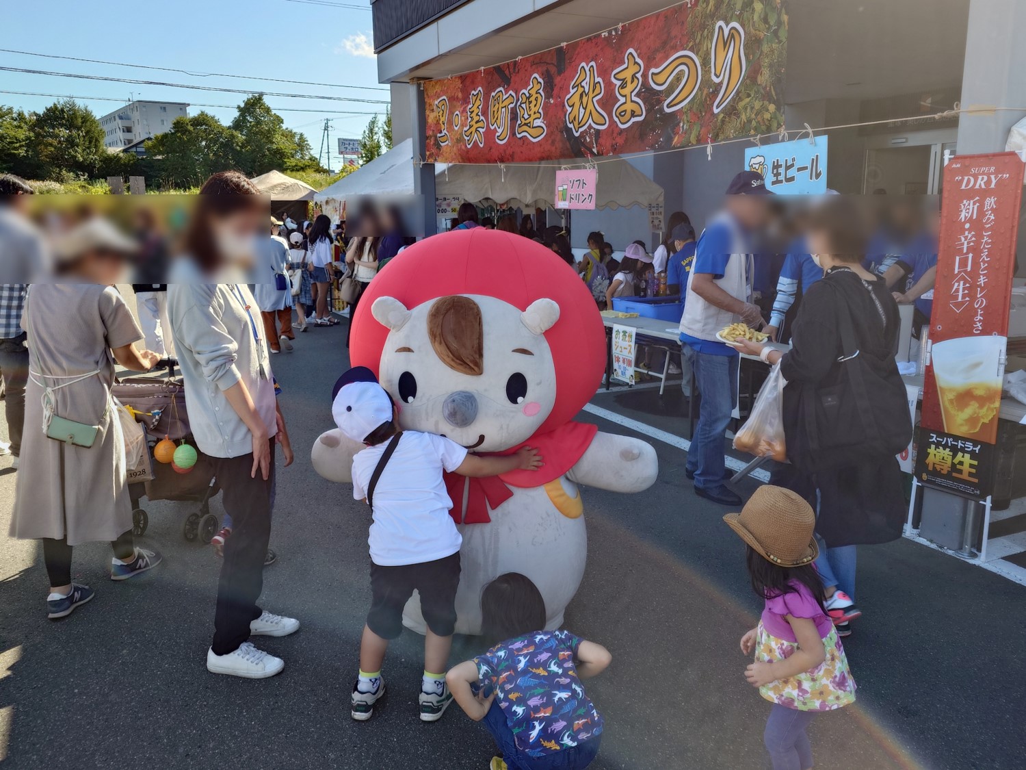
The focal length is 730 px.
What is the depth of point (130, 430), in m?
3.951
